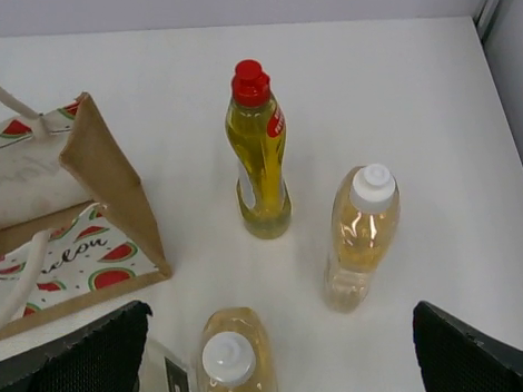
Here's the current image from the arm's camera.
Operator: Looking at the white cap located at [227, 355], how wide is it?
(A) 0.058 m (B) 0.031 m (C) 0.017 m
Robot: (B)
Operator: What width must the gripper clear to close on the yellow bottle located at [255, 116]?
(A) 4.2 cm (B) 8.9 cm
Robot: (A)
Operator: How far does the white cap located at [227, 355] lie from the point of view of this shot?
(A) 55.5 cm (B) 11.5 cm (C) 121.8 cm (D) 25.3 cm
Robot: (D)
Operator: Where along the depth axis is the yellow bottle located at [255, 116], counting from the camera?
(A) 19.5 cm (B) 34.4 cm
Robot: (B)
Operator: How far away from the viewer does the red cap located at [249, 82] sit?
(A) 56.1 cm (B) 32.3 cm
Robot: (B)
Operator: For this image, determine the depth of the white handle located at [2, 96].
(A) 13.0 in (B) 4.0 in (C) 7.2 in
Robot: (A)
